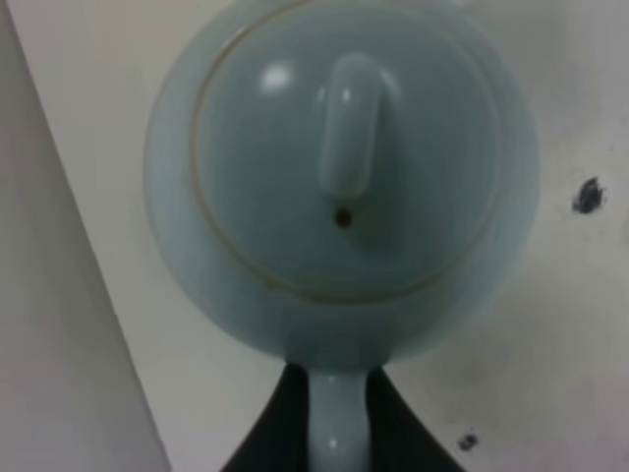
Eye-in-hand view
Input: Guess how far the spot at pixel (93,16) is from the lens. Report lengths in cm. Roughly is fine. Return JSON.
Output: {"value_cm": 29}
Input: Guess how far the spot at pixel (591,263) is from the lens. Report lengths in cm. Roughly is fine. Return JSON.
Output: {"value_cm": 20}
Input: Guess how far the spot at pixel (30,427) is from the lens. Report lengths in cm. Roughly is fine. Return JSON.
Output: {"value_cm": 35}
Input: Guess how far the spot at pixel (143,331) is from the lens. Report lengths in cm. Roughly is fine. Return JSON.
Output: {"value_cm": 34}
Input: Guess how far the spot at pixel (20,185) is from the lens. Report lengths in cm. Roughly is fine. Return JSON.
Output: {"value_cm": 35}
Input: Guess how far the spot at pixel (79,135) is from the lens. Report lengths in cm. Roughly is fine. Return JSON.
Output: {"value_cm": 32}
